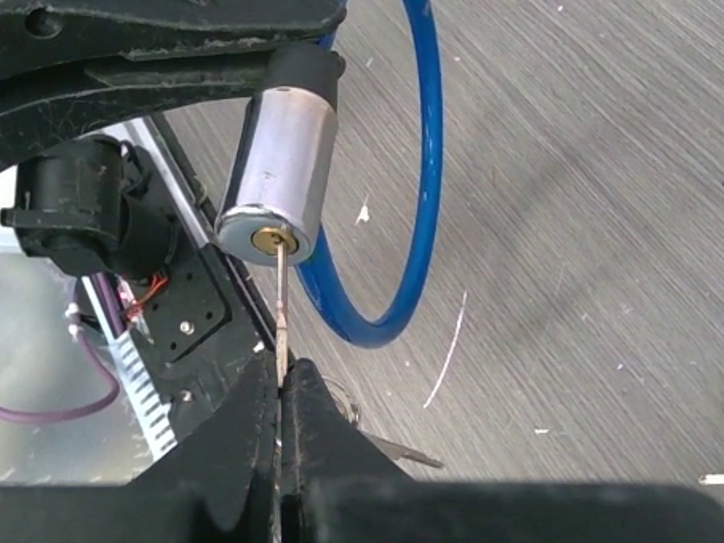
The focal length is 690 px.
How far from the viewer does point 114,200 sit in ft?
1.539

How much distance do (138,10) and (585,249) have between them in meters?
0.321

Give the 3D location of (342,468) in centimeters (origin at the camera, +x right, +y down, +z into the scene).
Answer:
(-0.2, 2.4, 8.5)

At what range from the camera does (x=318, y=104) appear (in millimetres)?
178

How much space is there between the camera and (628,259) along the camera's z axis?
16.53 inches

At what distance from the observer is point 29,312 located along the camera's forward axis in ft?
2.042

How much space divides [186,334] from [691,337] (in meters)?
0.344

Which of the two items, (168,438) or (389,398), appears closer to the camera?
(389,398)

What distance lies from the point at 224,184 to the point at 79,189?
0.138 metres

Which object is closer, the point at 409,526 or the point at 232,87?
the point at 409,526

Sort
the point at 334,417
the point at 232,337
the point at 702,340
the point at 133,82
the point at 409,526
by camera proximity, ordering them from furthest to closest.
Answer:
the point at 232,337
the point at 702,340
the point at 133,82
the point at 334,417
the point at 409,526

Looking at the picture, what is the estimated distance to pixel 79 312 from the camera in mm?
589

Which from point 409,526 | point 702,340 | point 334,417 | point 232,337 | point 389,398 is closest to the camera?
point 409,526

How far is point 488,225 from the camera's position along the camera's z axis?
46.0 centimetres

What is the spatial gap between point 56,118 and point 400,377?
0.310 meters

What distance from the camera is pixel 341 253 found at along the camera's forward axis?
19.75 inches

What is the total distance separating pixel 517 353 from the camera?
43.2 centimetres

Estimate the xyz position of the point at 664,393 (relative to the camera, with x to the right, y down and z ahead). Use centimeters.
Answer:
(16.4, 6.7, 39.4)

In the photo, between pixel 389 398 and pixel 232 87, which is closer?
pixel 232 87

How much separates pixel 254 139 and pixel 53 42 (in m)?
0.062

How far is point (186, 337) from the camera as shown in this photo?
1.735 feet

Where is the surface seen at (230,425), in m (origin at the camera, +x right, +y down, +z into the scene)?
(-0.019, 0.022, 0.099)

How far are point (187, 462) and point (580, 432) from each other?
1.180 ft
